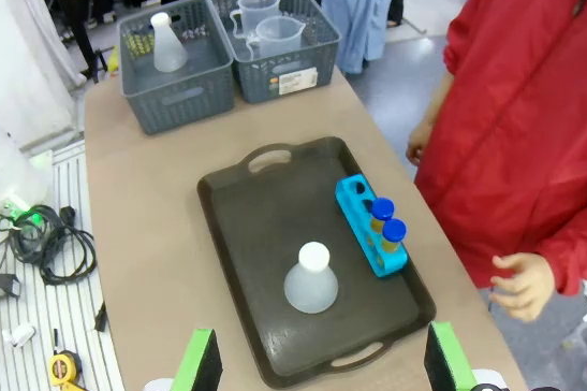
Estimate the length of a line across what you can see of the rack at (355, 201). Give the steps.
Physical span ≈ 17.4 cm
Edges: (347, 177), (394, 271)
Apparent span = √((394 − 347)² + (271 − 177)²) = 105 px
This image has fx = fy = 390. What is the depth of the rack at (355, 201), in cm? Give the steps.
Depth = focal length × physical span ÷ apparent span = 390 × 17.4 ÷ 105 = 64.6 cm
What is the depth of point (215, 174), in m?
0.68
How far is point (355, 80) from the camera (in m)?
2.15
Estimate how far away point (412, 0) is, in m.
2.67
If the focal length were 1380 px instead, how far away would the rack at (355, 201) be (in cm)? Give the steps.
Depth = focal length × physical span ÷ apparent span = 1380 × 17.4 ÷ 105 = 228.7 cm
